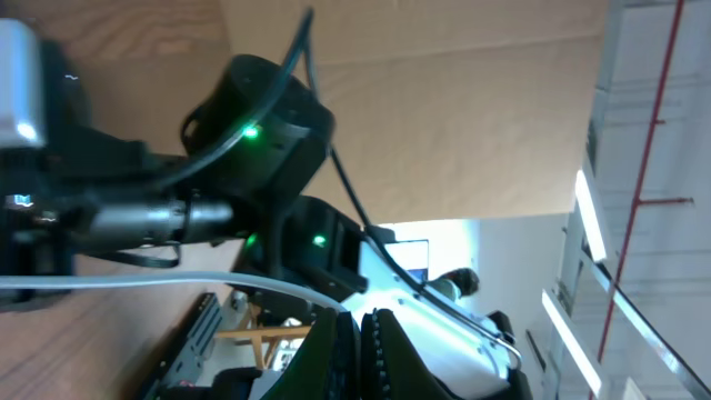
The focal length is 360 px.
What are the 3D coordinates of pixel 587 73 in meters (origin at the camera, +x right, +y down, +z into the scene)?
(0.479, -0.265, 0.747)

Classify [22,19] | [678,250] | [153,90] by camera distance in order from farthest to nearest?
[678,250]
[153,90]
[22,19]

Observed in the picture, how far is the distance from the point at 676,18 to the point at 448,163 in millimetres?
2685

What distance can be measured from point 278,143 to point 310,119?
0.073ft

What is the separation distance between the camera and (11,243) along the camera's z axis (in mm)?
151

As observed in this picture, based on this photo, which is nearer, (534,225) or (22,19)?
(22,19)

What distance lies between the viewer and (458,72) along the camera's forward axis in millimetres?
772

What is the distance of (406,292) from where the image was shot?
283mm

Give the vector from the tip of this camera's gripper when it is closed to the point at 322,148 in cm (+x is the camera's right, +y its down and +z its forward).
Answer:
(-1.8, -6.2, 9.9)

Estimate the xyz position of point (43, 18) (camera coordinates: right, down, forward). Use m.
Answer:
(-0.321, -0.186, 0.365)

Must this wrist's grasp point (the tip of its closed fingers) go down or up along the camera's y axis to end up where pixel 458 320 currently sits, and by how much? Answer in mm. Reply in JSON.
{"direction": "down", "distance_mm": 69}

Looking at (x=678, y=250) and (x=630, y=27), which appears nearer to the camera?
(x=630, y=27)

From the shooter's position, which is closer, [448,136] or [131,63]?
[131,63]

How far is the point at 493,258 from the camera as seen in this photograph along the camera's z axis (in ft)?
11.526

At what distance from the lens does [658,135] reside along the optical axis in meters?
2.697

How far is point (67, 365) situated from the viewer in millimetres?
368

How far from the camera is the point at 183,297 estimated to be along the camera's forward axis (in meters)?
0.575

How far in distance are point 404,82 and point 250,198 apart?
655 millimetres

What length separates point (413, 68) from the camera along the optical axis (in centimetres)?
77.8

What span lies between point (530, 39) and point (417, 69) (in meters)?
0.233

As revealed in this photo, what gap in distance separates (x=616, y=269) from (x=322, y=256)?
12.326 ft

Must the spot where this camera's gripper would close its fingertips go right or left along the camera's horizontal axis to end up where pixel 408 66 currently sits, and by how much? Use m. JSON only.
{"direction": "right", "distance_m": 0.109}

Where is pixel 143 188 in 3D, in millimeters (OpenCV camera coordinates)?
(-113, -6, 190)

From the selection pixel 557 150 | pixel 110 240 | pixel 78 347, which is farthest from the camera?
pixel 557 150

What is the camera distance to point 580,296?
3.321m

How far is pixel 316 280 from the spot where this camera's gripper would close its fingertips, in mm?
145

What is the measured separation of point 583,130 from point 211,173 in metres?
0.851
